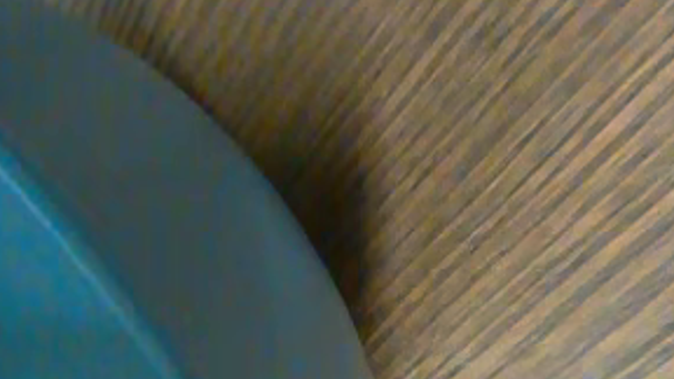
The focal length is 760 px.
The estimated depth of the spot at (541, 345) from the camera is 117 millimetres.
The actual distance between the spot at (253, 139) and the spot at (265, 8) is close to 21 millimetres.
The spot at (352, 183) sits 123 millimetres from the camera.
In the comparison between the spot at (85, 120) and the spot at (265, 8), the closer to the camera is the spot at (85, 120).
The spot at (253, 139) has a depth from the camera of 129 millimetres.
